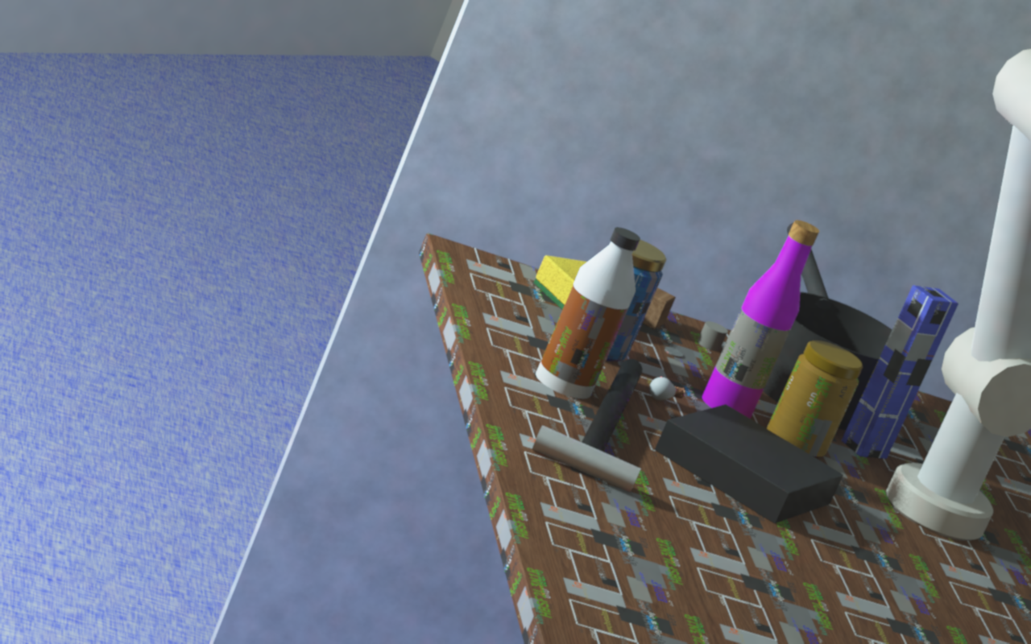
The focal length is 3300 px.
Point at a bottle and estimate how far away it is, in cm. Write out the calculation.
Position in the image: (590, 319)
Opposite edges: (559, 392), (628, 230)
Size in pixels = √((628 - 559)² + (392 - 230)²) = 176 px
Physical size ≈ 19.3 cm
Distance from the camera = focal length · physical size / size in pixels = 3300 · 19.3 / 176 = 361.9 cm
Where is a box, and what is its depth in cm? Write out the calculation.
Position in the image: (748, 463)
Opposite edges: (673, 418), (822, 507)
Size in pixels = √((822 - 673)² + (507 - 418)²) = 174 px
Physical size ≈ 18.7 cm
Distance from the camera = focal length · physical size / size in pixels = 3300 · 18.7 / 174 = 354.7 cm
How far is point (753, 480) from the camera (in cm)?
345.8
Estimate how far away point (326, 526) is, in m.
4.263
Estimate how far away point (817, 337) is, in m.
3.775
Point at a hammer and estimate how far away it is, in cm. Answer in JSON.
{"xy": [598, 435], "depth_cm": 341.9}
